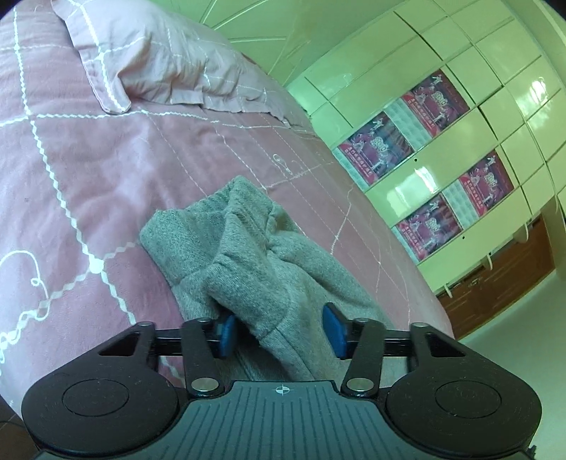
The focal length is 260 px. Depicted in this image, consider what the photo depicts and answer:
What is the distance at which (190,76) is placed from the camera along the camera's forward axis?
1.028 ft

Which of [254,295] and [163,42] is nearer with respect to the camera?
[254,295]

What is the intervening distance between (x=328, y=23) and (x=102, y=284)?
1609 millimetres

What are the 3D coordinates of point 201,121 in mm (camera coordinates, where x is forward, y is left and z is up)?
(323, 110, 170)

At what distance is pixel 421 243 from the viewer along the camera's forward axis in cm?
188.5

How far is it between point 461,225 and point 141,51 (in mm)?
2184

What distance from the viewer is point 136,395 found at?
0.052 metres

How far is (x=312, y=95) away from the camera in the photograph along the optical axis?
1666 mm

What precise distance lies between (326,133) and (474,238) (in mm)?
1434

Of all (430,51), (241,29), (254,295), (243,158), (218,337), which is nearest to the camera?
(218,337)

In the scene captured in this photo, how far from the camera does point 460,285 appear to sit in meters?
2.288

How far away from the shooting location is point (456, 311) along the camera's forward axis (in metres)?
2.407

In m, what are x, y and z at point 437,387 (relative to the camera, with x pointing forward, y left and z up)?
(0.054, -0.041, -0.037)

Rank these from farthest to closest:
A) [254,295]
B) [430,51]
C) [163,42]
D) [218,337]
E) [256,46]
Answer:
[430,51]
[256,46]
[163,42]
[254,295]
[218,337]

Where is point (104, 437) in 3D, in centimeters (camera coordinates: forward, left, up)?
(3.6, 3.8, -4.1)

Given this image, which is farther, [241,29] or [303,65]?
[303,65]

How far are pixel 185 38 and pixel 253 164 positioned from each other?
10.50 inches

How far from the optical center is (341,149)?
177.4 centimetres

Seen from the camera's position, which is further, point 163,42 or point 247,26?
point 247,26

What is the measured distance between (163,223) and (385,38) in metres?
2.050

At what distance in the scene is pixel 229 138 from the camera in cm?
37.1

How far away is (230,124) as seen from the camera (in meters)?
0.426

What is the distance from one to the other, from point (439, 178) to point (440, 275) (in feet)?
2.632
